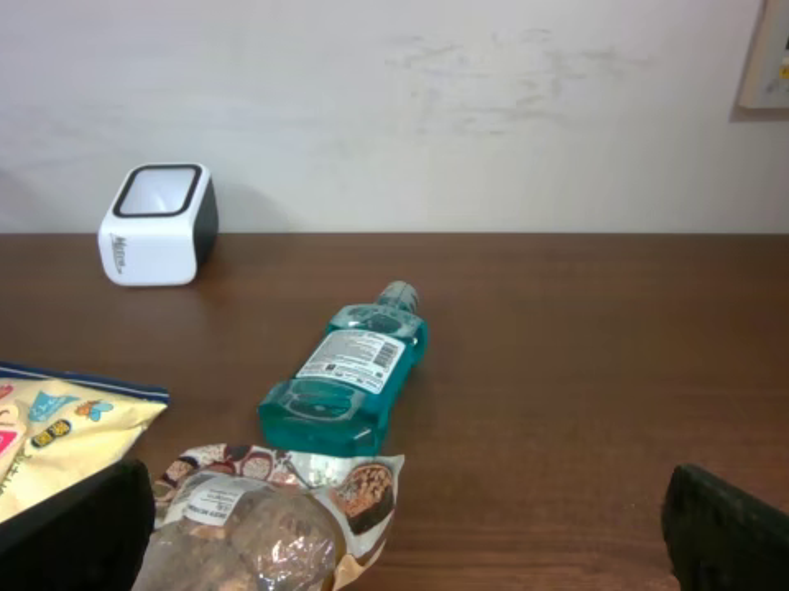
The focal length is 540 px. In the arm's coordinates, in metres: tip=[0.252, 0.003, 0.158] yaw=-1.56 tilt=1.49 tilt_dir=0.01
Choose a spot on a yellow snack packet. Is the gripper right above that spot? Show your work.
Yellow snack packet: at (46, 426)
Where the gripper would land: below the image
Error right in the image ≈ -0.206 m
Error up in the image ≈ 0.157 m
Image right, in the arm's axes = (cos(yaw), sin(yaw)) = (cos(-1.56), sin(-1.56)) = (0.011, -1.000)
Image up, in the arm's axes = (-sin(yaw), cos(yaw)) = (1.000, 0.011)
Move = error right × image right + error up × image up = -0.206 × (0.011, -1.000) + 0.157 × (1.000, 0.011) = (0.155, 0.208) m
Goal = tip + move = (0.252, 0.003) + (0.155, 0.208) = (0.407, 0.211) m
Distance to move = √(0.155² + 0.208²) = 0.259 m
Lined up (within 0.02 m)? 0.259 ≥ 0.02, so no
